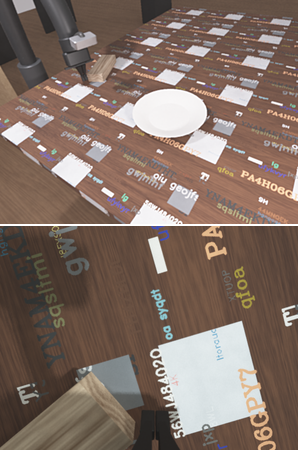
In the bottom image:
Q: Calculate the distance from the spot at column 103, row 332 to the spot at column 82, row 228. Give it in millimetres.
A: Roughly 80 mm.
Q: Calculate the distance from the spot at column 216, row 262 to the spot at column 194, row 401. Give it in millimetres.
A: Roughly 111 mm.
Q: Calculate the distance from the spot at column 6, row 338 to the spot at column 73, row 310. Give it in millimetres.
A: Roughly 57 mm.
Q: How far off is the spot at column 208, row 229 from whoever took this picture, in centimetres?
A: Roughly 15.0 cm.
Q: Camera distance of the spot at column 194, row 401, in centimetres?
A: Roughly 16.1 cm.
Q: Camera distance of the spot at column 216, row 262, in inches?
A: Roughly 6.0 in.
